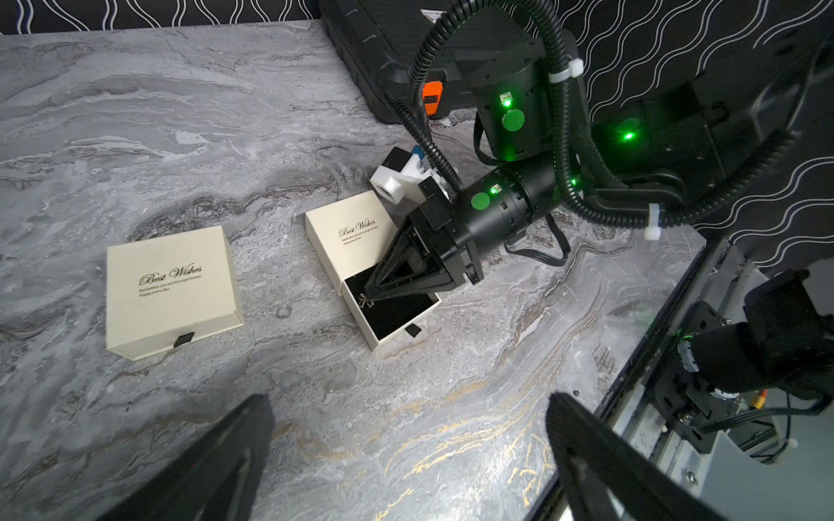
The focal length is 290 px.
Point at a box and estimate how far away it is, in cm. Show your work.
Position in the image: (172, 283)
Endpoints: (156, 238), (178, 346)
Apparent span = √((178 − 156)² + (346 − 238)²) = 110 px
True span ≈ 8.5 cm
Depth = focal length × true span / apparent span = 290 × 8.5 / 110 = 22.4 cm
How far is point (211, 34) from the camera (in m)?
0.443
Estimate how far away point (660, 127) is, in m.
0.193
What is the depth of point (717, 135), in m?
0.176
